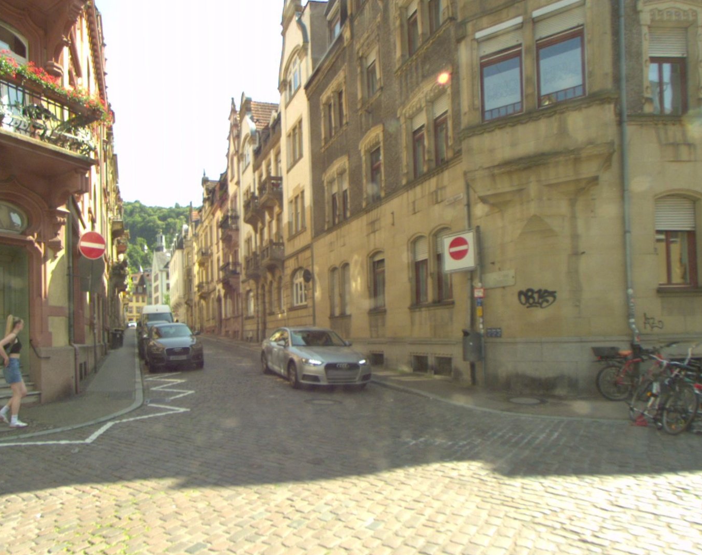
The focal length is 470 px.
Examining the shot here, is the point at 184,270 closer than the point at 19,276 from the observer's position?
No

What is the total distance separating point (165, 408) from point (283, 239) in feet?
55.8

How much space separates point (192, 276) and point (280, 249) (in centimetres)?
3595

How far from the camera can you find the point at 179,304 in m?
74.3

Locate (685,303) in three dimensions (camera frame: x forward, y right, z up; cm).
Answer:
(1087, 628, -61)

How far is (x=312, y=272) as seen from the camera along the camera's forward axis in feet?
67.9

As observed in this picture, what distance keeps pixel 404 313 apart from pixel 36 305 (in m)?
9.69

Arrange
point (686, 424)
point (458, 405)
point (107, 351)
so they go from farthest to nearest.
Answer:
point (107, 351)
point (458, 405)
point (686, 424)

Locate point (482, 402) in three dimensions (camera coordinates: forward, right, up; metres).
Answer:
(10.38, 2.58, -2.62)

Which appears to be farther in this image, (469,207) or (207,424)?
(469,207)

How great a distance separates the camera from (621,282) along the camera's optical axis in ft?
34.6

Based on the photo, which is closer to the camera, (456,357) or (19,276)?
(19,276)

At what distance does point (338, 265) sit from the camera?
60.0 ft

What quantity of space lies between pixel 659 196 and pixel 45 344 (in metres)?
12.5

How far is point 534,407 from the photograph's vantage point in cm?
984

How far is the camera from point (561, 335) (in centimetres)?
1010

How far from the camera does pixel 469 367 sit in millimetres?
10722

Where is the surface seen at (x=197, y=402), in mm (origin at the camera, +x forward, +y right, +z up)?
(9645, -3386, -2712)

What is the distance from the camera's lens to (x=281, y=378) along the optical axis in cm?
1151

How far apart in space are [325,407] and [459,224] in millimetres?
5553

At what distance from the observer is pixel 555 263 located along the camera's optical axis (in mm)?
10292

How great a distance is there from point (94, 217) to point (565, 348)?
15.6 meters

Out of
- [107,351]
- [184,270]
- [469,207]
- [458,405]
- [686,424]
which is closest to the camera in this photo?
[686,424]
